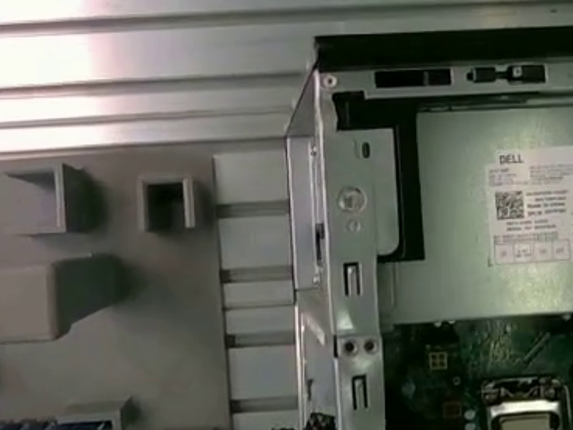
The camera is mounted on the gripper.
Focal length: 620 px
What's nearer the camera in this picture, pixel x=542, y=275 or pixel x=78, y=182?
Answer:
Pixel x=542, y=275.
What's the depth of pixel x=163, y=317 in this frame?
Answer:
36.4 centimetres from the camera.
Determine whether pixel x=101, y=196 is located at a distance greater than 60 centimetres from the camera. True or false?
Answer:
false
Between pixel x=78, y=182 and pixel x=5, y=33, what's the distance?
Answer:
10.8 centimetres
